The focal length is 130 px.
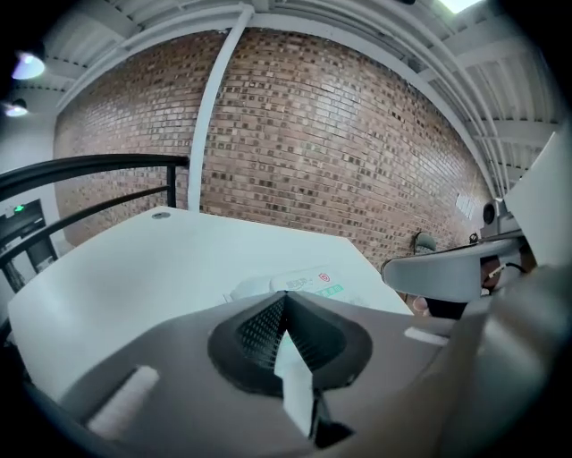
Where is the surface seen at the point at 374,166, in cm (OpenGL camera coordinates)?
(81.2, 55.9, -106.5)

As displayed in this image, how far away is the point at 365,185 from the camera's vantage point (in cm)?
112.8

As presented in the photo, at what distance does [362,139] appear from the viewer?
0.973m

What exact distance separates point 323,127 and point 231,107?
0.749m

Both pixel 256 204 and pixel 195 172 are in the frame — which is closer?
pixel 195 172

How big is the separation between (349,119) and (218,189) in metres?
1.261

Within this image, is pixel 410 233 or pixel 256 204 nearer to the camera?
pixel 256 204

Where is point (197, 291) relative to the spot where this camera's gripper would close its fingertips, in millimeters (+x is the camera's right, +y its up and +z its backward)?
(-159, -56, -83)

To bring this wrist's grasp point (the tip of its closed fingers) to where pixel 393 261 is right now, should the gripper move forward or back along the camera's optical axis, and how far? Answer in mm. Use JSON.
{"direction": "back", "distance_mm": 18}

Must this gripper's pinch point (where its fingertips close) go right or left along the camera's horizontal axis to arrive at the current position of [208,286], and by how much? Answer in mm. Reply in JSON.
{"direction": "left", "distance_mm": 146}

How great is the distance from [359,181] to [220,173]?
1.217m

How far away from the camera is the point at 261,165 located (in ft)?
3.341

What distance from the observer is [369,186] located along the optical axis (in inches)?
44.58

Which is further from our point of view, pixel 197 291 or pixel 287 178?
pixel 287 178

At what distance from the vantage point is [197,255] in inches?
10.54

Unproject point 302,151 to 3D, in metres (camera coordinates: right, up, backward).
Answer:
(0.122, 0.606, -0.998)

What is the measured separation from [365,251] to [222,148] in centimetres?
176.2

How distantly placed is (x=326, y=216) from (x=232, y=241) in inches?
40.07

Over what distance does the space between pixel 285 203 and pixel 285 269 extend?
2.964 feet

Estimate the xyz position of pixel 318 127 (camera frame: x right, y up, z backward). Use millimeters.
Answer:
(252, 802, -930)

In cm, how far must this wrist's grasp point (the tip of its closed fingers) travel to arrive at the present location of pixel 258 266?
19.7

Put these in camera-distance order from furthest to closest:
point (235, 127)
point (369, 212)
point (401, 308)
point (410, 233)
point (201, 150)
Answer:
point (410, 233), point (369, 212), point (235, 127), point (201, 150), point (401, 308)

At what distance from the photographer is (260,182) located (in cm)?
106.6

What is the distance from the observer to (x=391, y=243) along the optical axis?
4.591 ft

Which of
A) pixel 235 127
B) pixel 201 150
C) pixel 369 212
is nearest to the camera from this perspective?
pixel 201 150

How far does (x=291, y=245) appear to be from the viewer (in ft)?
1.334

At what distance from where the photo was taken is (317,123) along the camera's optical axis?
3.011 feet
